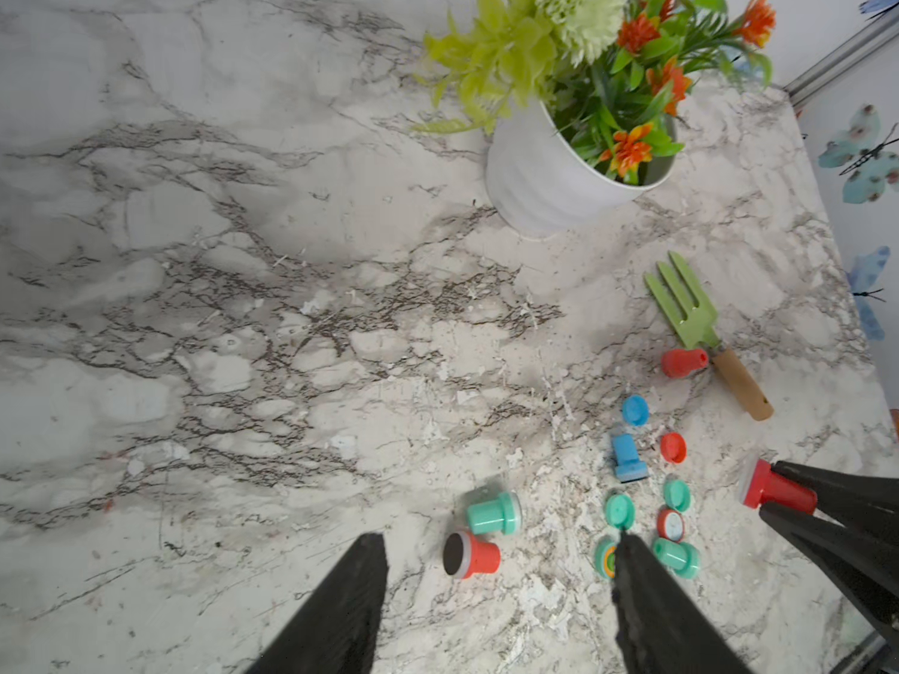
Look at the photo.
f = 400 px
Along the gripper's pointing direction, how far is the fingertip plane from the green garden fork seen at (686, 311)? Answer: About 32.8 centimeters.
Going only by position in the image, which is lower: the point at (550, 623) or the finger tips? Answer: The point at (550, 623).
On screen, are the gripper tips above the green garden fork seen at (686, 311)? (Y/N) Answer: N.
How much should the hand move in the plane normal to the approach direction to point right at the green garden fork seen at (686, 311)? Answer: 20.5 centimeters to the right / 9.7 centimeters down.
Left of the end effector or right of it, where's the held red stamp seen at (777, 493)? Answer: Right.
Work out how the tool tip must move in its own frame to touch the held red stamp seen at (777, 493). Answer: 14.3 centimeters to the right / 7.6 centimeters down / 8.3 centimeters forward.
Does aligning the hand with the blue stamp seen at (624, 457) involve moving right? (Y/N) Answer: Y.
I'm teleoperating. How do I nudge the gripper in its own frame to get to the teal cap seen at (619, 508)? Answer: 10.5 centimeters to the right / 19.9 centimeters down / 17.6 centimeters forward.
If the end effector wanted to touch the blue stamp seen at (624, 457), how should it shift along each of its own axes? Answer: 10.9 centimeters to the right / 16.2 centimeters down / 19.4 centimeters forward.
